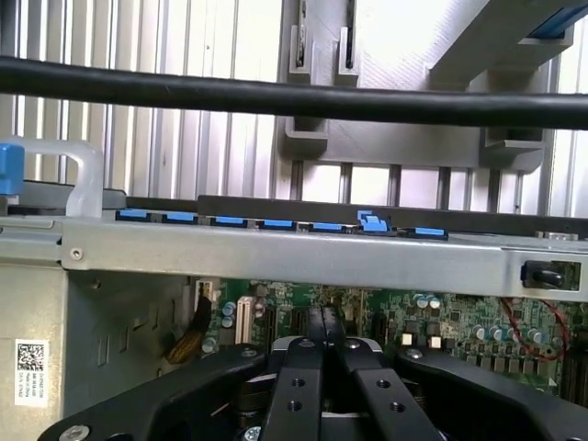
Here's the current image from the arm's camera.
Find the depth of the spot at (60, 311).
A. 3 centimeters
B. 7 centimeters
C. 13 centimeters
C
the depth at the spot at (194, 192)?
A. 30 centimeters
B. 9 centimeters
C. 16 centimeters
A
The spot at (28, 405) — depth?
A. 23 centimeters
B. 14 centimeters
B
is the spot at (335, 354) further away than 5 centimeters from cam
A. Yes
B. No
A
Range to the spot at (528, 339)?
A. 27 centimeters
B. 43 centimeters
A
